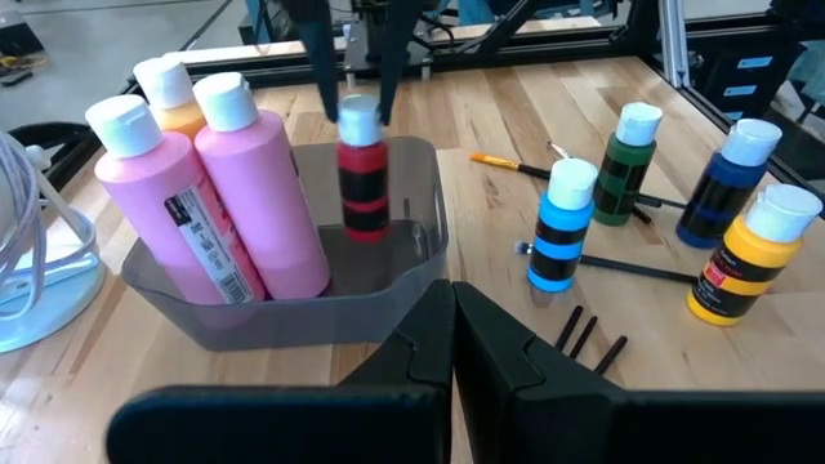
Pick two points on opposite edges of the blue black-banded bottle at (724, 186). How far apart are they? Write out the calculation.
True size ≈ 10.2 cm
Endpoints: (688, 244), (766, 121)
Size in the image = √((766 − 688)² + (244 − 121)²) = 146 px
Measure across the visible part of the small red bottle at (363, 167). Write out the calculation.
True size ≈ 3.0 cm
Endpoints: (340, 168), (387, 167)
Size in the image = √((387 − 340)² + (168 − 167)²) = 47 px
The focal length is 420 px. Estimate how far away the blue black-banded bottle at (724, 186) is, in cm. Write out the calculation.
Distance = focal length × true size ÷ size in the image = 420 × 10.2 ÷ 146 = 29.3 cm
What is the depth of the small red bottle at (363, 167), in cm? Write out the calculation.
Distance = focal length × true size ÷ size in the image = 420 × 3.0 ÷ 47 = 26.8 cm
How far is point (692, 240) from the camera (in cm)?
32.7
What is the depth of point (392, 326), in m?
0.272
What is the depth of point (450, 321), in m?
0.081
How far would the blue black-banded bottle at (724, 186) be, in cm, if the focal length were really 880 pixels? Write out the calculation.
Distance = focal length × true size ÷ size in the image = 880 × 10.2 ÷ 146 = 61.5 cm
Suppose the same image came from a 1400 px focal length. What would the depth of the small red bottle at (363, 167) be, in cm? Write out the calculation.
Distance = focal length × true size ÷ size in the image = 1400 × 3.0 ÷ 47 = 89.4 cm
